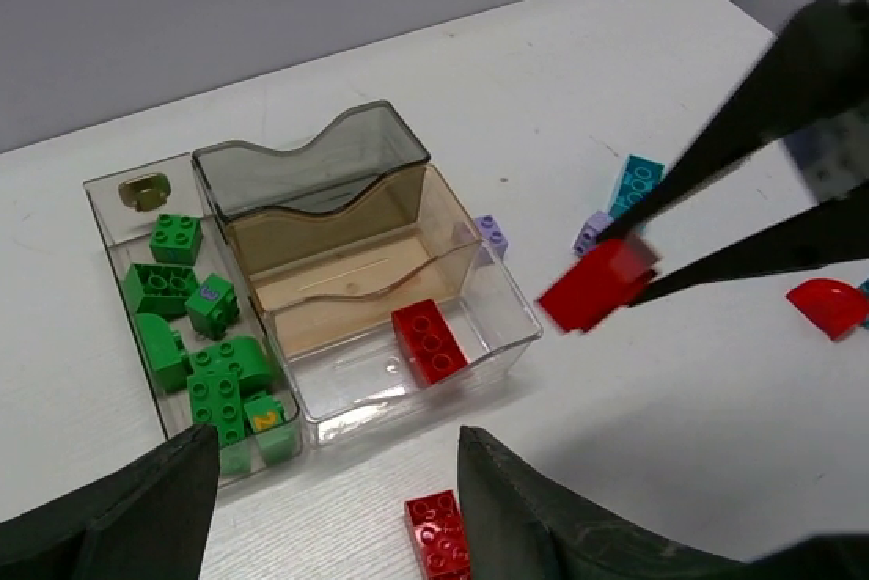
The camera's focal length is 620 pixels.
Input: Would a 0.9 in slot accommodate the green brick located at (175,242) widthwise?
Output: no
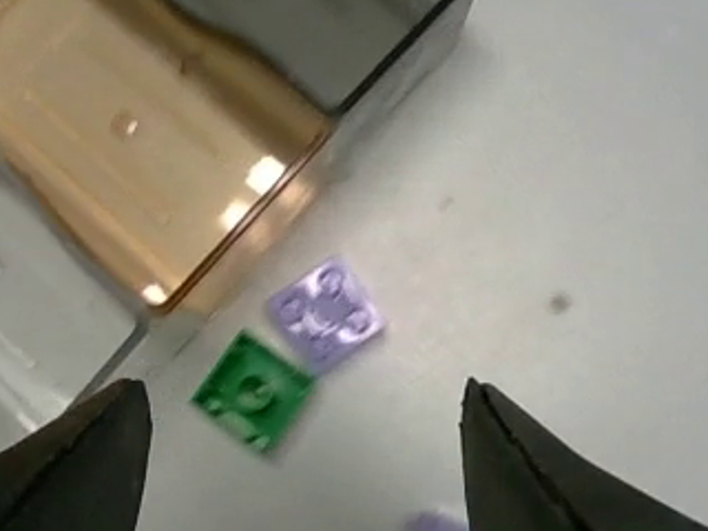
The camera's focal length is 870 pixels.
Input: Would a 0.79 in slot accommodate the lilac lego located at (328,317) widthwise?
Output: no
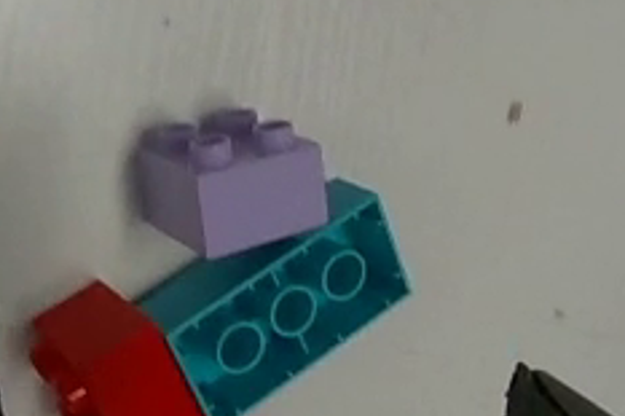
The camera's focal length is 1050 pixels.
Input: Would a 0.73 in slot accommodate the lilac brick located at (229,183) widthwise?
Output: no
